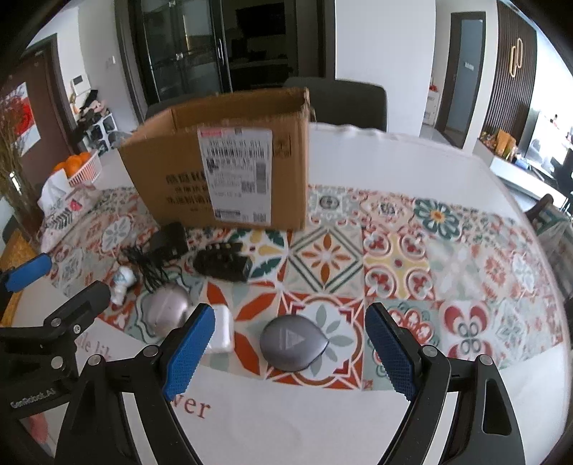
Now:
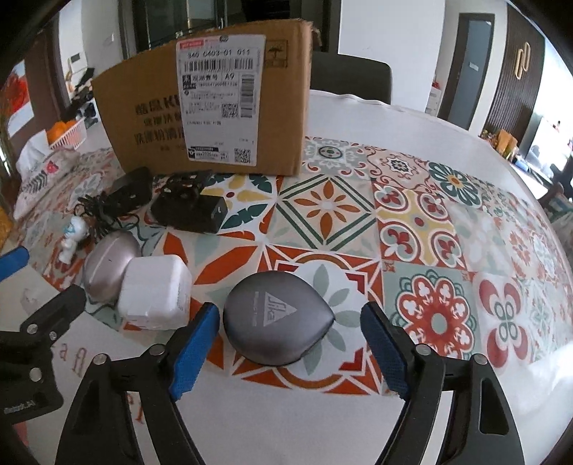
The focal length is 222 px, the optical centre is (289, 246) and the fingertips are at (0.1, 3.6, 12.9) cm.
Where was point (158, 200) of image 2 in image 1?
[197, 257]
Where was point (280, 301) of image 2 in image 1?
[295, 333]
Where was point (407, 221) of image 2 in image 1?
[388, 264]
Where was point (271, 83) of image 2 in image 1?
[279, 168]
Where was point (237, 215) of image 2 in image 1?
[260, 267]
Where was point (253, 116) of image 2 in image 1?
[267, 191]
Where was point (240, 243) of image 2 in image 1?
[264, 290]
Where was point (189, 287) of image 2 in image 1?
[232, 324]
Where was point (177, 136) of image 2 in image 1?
[205, 201]
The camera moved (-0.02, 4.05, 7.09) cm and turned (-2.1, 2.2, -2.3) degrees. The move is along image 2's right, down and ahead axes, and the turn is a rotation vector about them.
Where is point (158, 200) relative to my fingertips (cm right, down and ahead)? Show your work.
Match in image 1: (197, 257)
Lens distortion: too large to triangulate
Depth by eye ≈ 16.9 cm
Right of the camera ≈ -11.7 cm
Down from the camera ≈ -4.1 cm
From the fingertips = (right, down, depth) - fingertips = (-11.7, -4.1, 16.9) - (0.1, 3.6, 12.9) = (-11.8, -7.7, 4.0) cm
Would closing now pinch that exact spot? no
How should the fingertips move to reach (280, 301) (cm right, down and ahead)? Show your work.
Match in image 1: (295, 333)
Lens distortion: too large to triangulate
Depth by eye ≈ 11.2 cm
Right of the camera = (x - centre x) · depth / focal length = (280 - 289) · 11.2 / 222 = -0.5 cm
Down from the camera = (y - centre y) · depth / focal length = (301 - 246) · 11.2 / 222 = 2.8 cm
From the fingertips = (right, down, depth) - fingertips = (-0.5, 2.8, 11.2) - (0.1, 3.6, 12.9) = (-0.6, -0.8, -1.7) cm
Would closing now pinch that exact spot? maybe
